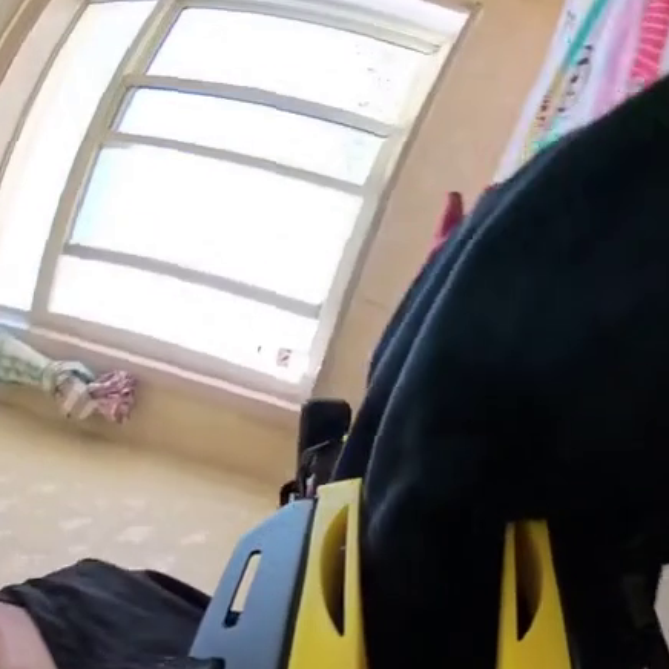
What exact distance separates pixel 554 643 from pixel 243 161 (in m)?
1.913

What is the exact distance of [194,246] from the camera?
1.783 meters

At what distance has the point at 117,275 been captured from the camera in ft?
6.015

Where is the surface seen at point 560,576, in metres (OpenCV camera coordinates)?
(0.045, 0.045, 0.066)

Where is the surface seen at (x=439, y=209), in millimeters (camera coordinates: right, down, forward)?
(343, -450, 1494)

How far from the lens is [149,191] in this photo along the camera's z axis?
5.972 feet

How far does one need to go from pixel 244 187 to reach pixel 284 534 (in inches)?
71.62

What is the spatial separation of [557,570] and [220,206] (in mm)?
1869

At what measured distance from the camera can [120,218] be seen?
184.0cm

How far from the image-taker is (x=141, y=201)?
182.4 cm

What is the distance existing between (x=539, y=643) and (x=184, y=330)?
6.039 ft

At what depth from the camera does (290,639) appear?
0.208ft

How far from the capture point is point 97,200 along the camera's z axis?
73.22 inches

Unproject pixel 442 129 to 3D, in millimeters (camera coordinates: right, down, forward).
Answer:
(341, -754, 1489)

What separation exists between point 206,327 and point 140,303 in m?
0.333

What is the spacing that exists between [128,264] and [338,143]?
97.2 cm

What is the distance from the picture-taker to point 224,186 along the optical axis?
5.804ft

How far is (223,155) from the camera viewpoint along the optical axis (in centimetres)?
176.9
